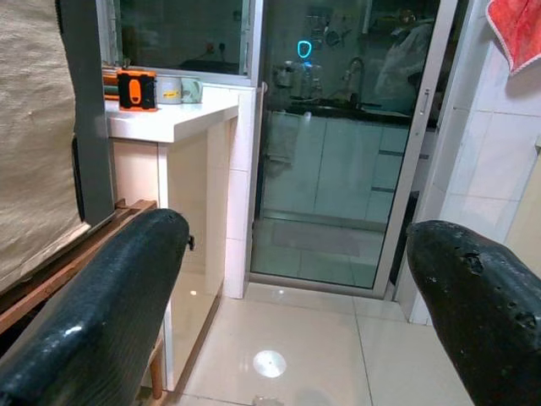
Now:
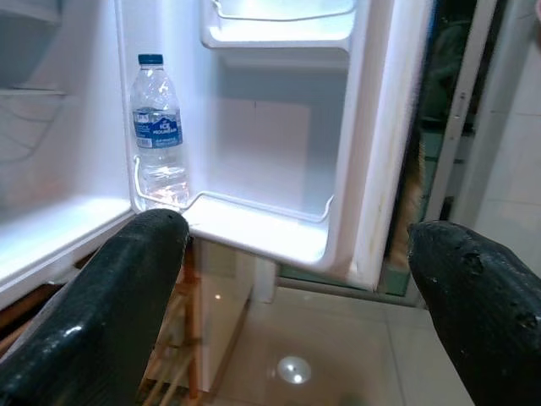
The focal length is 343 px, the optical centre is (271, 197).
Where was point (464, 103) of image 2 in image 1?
[428, 99]
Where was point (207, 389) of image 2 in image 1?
[172, 388]
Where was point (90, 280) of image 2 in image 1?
on the gripper
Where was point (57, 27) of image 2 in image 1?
out of view
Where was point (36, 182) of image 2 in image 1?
out of view
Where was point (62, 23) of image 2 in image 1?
out of view
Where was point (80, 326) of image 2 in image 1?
on the gripper
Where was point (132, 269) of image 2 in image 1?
on the gripper
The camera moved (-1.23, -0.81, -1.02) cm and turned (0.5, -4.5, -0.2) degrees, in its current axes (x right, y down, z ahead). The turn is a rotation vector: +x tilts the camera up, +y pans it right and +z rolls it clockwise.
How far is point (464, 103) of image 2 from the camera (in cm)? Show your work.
Match in image 1: (428, 99)
Lens distortion: small
Without the rotation = (428, 99) rotated by (-0.5, 4.5, 0.2) degrees = (462, 99)
Disparity in y = 99 − 103 = -4 px, too small to triangulate
Depth ≈ 108.3 cm
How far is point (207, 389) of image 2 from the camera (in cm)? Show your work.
Match in image 1: (172, 388)
Lens distortion: small
Without the rotation = (172, 388) rotated by (-0.5, 4.5, 0.2) degrees = (200, 388)
Disparity in x = 200 − 207 = -7 px, too small to triangulate
Depth ≈ 90.5 cm
